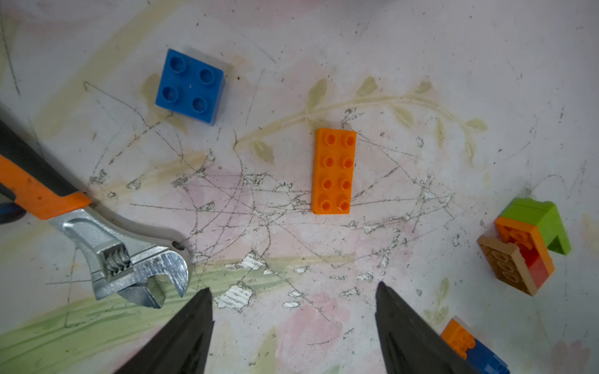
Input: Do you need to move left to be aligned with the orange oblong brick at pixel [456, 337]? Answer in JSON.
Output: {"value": false}
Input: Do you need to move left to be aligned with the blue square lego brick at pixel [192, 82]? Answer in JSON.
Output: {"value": true}
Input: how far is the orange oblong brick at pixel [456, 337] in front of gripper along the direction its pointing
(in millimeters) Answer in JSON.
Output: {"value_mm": 69}
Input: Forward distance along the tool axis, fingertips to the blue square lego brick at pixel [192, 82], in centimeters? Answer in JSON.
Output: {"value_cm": 7.5}
